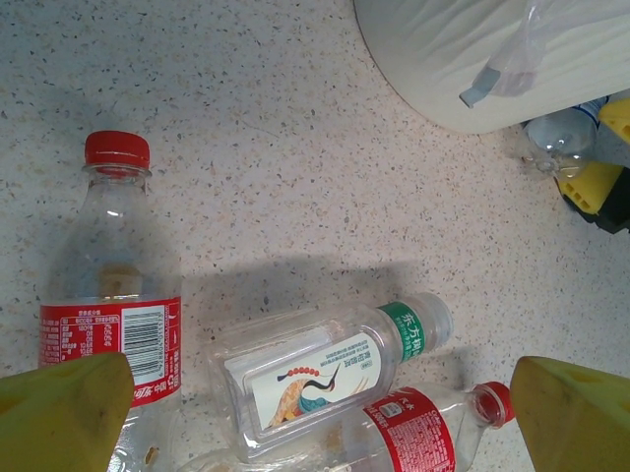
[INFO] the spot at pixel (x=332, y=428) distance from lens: 25 centimeters
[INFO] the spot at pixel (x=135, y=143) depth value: 19 centimeters
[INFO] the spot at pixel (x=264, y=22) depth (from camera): 27 centimeters
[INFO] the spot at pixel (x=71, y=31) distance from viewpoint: 22 centimeters
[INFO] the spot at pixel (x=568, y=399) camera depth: 7 centimeters
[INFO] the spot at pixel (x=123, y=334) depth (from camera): 16 centimeters
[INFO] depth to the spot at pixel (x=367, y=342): 22 centimeters
